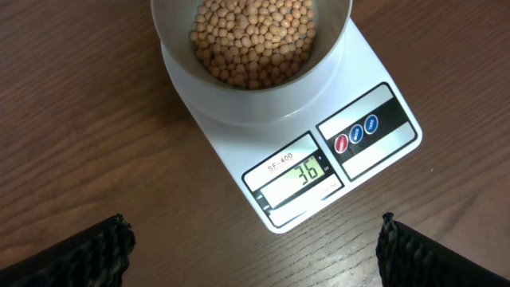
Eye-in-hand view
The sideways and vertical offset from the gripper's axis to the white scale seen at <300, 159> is 3.6cm to the right and 3.2cm down.
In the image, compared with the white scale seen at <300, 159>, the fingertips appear lower.
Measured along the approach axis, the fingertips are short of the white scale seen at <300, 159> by 11.3cm.
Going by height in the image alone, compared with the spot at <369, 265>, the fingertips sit higher.
